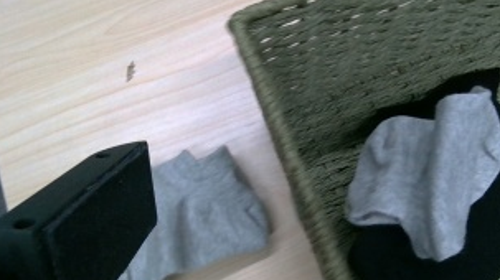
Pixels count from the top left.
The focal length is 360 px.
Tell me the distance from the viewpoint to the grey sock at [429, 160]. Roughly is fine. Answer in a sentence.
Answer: The grey sock at [429, 160] has a depth from the camera of 19 cm.
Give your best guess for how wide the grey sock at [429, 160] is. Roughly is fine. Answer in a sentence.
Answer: A grasp on the grey sock at [429, 160] requires a jaw opening of about 8 cm.
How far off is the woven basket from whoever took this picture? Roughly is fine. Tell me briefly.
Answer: The depth of the woven basket is 20 cm.
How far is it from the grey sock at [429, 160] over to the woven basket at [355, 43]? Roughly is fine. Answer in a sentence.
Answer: As the crow flies, the grey sock at [429, 160] to the woven basket at [355, 43] is 8 cm.
